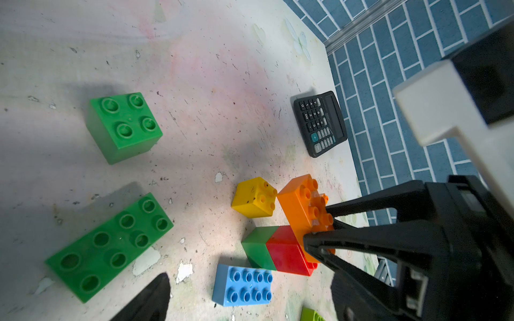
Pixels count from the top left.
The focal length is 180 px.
> Along the gripper's pointing direction, how far is the fingertip plane from the green brick at column 257, row 250 (cm)? Roughly is fine. Number only.
8
> Do I correct left or right to get aligned with the red brick at column 289, row 250?
right
> Give the along-axis distance from the fingertip plane to the yellow brick at column 254, row 198. Report lengths in cm. Roughly is fine. Number only.
9
